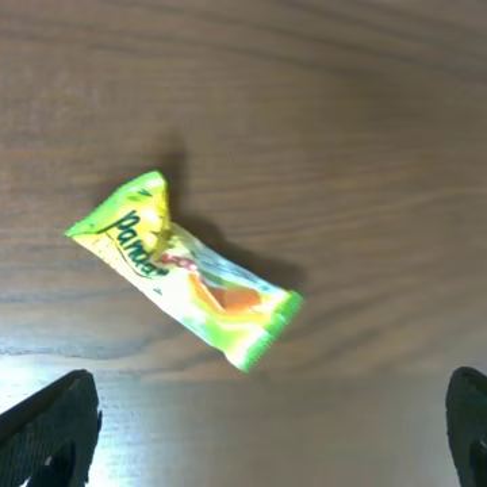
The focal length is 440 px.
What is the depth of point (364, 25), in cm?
27.1
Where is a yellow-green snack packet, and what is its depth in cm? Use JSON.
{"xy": [236, 310], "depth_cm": 24.4}
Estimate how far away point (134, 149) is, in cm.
25.1
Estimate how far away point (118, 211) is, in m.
0.219
